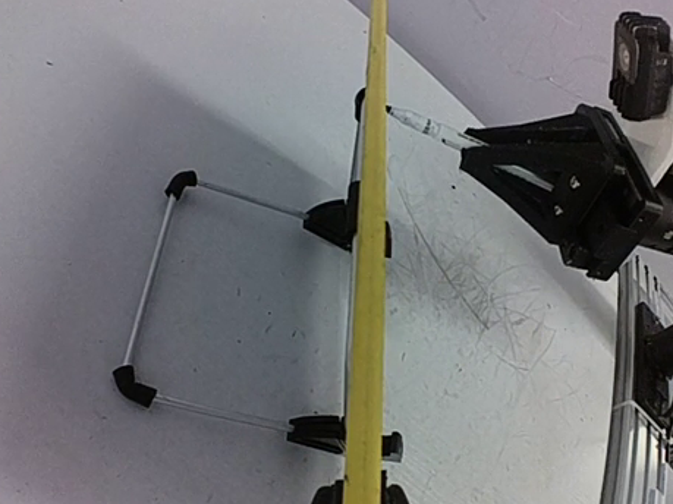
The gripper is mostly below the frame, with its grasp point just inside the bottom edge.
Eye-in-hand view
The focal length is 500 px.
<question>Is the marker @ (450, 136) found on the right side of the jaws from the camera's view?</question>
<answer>yes</answer>
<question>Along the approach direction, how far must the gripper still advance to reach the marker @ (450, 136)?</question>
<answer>Looks like 21.3 cm.</answer>
